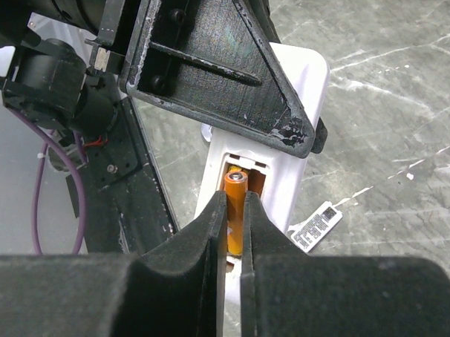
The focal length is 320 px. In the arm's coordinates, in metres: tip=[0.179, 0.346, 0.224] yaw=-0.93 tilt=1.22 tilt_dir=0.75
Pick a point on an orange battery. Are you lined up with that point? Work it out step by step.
Orange battery: at (235, 179)
Going straight down, the gripper lands at: (303, 237)
Offset right in the picture ≈ 0.004 m
Offset up in the picture ≈ 0.006 m
Picture right, in the arm's axes = (cos(yaw), sin(yaw)) = (cos(-0.93), sin(-0.93)) = (0.598, -0.802)
Picture up, in the arm's axes = (-sin(yaw), cos(yaw)) = (0.802, 0.598)
Move = offset right × picture right + offset up × picture up = 0.004 × (0.598, -0.802) + 0.006 × (0.802, 0.598) = (0.007, 0.000) m
Target = tip + move = (0.179, 0.346) + (0.007, 0.000) = (0.186, 0.346) m
Distance to move = √(0.007² + 0.000²) = 0.007 m
Lined up (within 0.02 m)? 0.007 < 0.02, so yes
